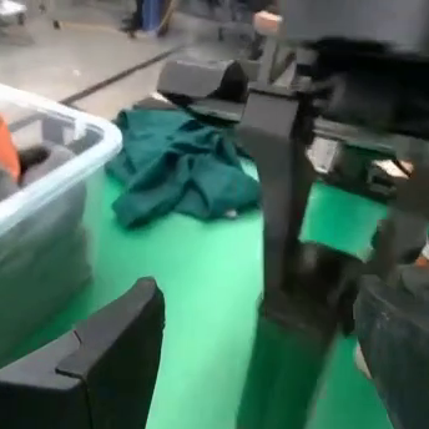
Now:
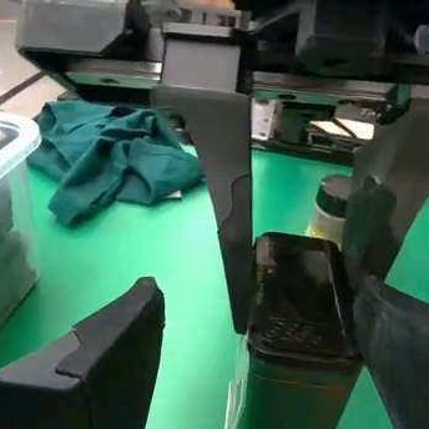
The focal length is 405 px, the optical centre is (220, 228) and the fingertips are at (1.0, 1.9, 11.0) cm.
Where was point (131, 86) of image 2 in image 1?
[225, 118]
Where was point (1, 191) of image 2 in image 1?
[80, 189]
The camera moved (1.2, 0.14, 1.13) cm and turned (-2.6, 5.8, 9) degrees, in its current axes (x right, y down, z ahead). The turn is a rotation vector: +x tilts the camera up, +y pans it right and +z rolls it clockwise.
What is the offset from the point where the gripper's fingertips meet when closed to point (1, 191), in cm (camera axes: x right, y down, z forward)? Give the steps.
Same point in image 1: (80, 189)
Lens distortion: small
Without the rotation = (80, 189) rotated by (2.6, -5.8, -9) degrees = (26, 195)
Shift in x = 26 − 1 = 25 px
Pixels from centre = 26 − 220 = -194 px
Depth = (focal length × move right − pixels from centre × move ahead) ÷ shift = (405 × 1.2 − (-194) × 1.13) ÷ 25 = (486 − (-219.22)) ÷ 25 = 705.22 ÷ 25 = 28.2 cm
Right of the camera ≈ -15.4 cm
Down from the camera ≈ -2.6 cm
Offset = (right, down, depth) − fingertips = (-15.4, -2.6, 28.2) − (1.0, 1.9, 11.0) = (-16.4, -4.5, 17.2) cm
Between the fingers? no
